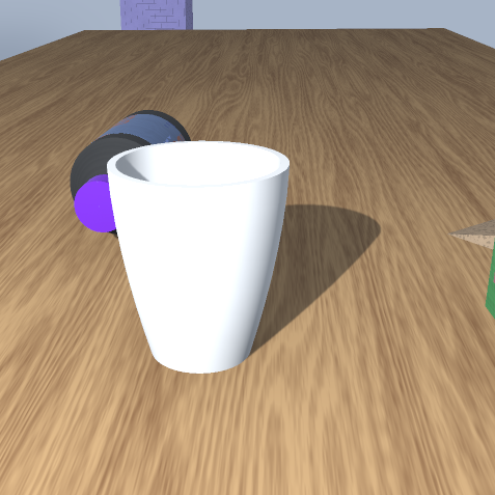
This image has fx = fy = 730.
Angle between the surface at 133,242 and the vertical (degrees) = 8
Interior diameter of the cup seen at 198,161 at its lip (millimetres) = 65
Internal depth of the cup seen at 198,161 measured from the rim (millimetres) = 75
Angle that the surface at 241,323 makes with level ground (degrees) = 77
